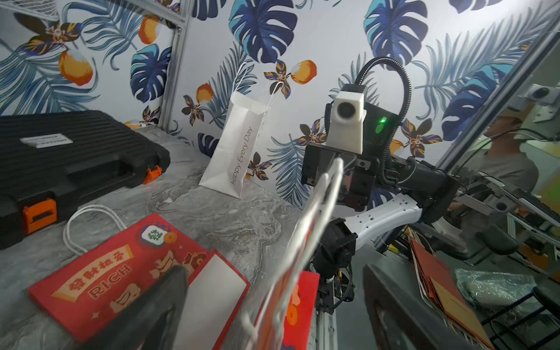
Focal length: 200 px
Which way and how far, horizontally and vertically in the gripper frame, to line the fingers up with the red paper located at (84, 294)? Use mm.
The gripper should go 289 mm to the left and 209 mm down.
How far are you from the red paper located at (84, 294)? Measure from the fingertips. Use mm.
It measures 376 mm.
